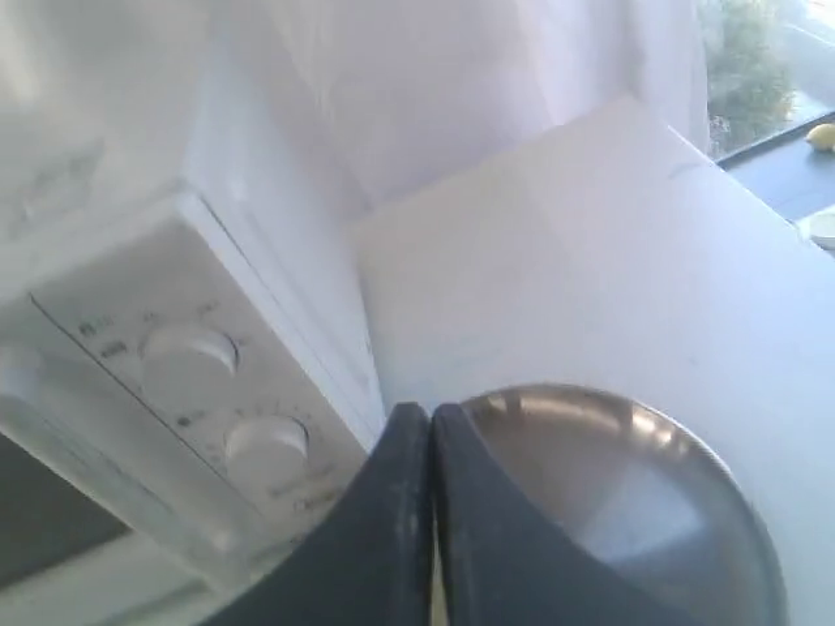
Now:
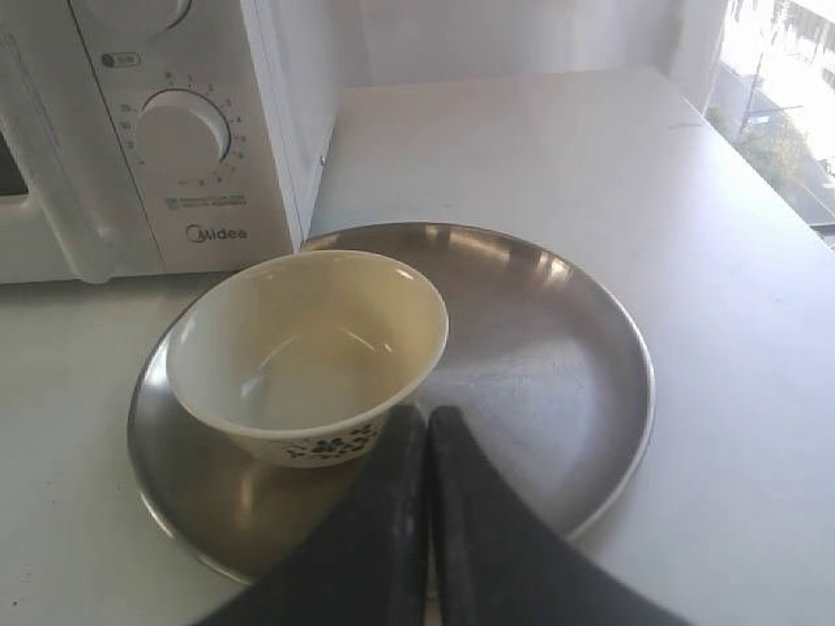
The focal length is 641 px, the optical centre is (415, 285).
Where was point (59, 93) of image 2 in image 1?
[151, 462]
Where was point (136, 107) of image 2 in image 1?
[219, 444]
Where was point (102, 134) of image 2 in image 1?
[197, 473]
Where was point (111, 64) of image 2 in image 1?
[187, 422]
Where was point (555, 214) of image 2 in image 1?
[605, 329]
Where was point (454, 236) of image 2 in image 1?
[525, 403]
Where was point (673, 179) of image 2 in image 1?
[702, 245]
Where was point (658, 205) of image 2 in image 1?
[699, 285]
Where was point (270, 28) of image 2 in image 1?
[302, 310]
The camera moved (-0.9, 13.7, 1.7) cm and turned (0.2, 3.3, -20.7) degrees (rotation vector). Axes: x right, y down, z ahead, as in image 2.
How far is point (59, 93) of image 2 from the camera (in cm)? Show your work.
Match in image 1: (151, 462)
Lens distortion: small
Corrected for the turn = (151, 462) rotated by (-0.2, -3.3, 20.7) degrees = (59, 355)
Shift in y = 355 − 93 = 262 px
Pixels from centre = 355 − 285 = 70 px
Depth = (focal length × move down − pixels from centre × move ahead) / shift = (641 × 13.7 − 70 × 1.7) / 262 = (8781.7 − 119) / 262 = 8662.7 / 262 = 33.1 cm
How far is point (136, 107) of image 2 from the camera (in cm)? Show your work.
Match in image 1: (219, 444)
Lens distortion: small
Corrected for the turn = (219, 444) rotated by (-0.2, -3.3, 20.7) degrees = (133, 362)
Shift in y = 362 − 107 = 255 px
Pixels from centre = 362 − 285 = 77 px
Depth = (focal length × move down − pixels from centre × move ahead) / shift = (641 × 13.7 − 77 × 1.7) / 255 = (8781.7 − 130.9) / 255 = 8650.8 / 255 = 33.9 cm
